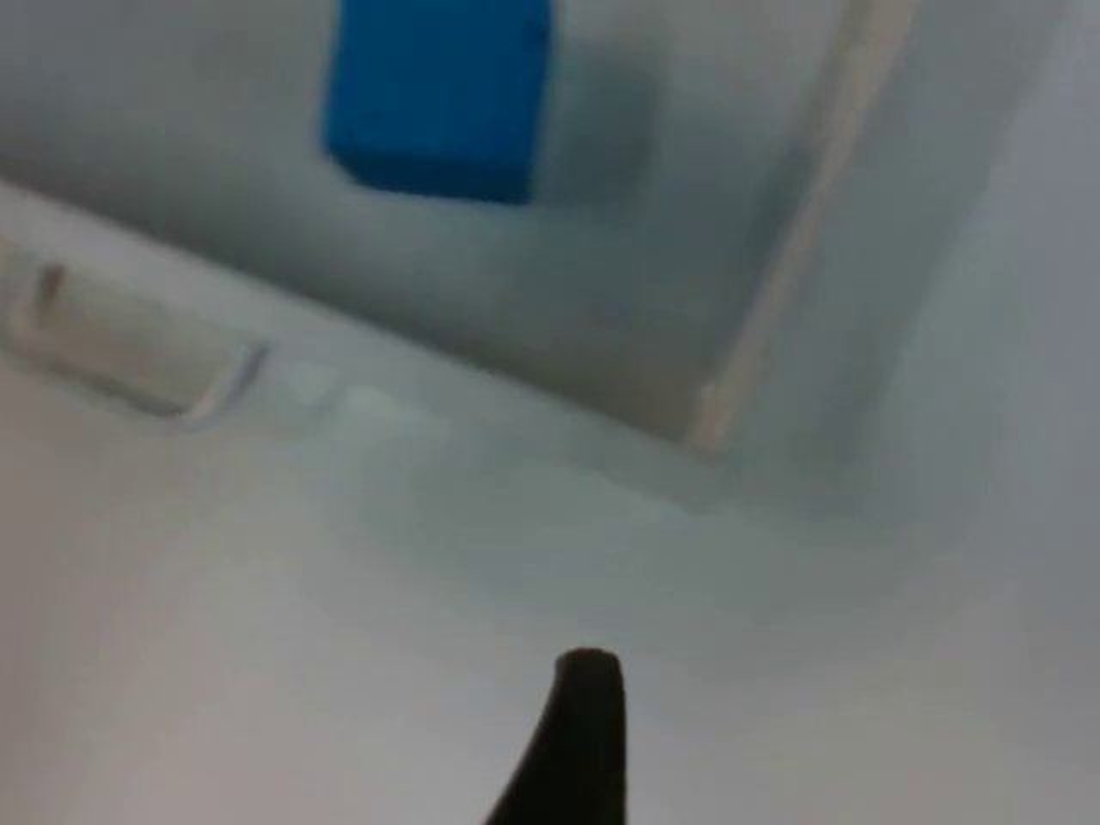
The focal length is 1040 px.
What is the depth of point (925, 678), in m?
0.295
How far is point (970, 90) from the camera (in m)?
0.313
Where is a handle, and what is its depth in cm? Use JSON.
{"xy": [112, 344], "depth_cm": 30.5}
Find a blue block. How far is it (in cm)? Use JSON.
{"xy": [437, 81], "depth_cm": 25.2}
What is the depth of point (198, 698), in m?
0.294
